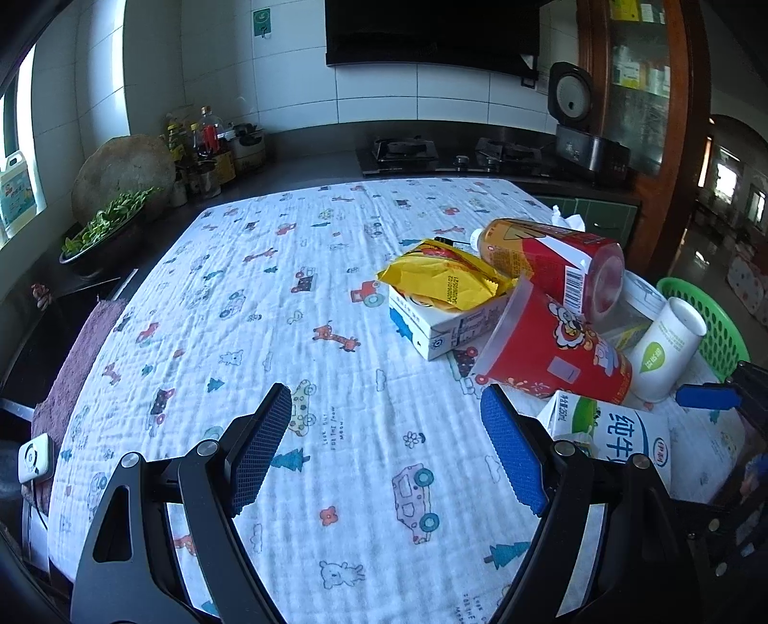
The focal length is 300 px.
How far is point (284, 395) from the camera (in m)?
0.109
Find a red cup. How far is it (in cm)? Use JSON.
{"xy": [540, 349], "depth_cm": 17.1}
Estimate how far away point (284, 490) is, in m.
0.163
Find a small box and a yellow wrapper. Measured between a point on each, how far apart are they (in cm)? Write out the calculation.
Small box: at (436, 330), depth ≈ 22.6 cm
Yellow wrapper: at (438, 271), depth ≈ 21.8 cm
Gap across the image ≈ 4.4 cm
Depth gap = 22.6 - 21.8 = 0.8 cm
Straight-line distance = sqrt(gap across the image^2 + depth gap^2) = sqrt(4.4^2 + 0.8^2) = 4.5 cm
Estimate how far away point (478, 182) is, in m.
0.650
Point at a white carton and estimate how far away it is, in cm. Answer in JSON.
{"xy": [609, 432], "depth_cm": 13.7}
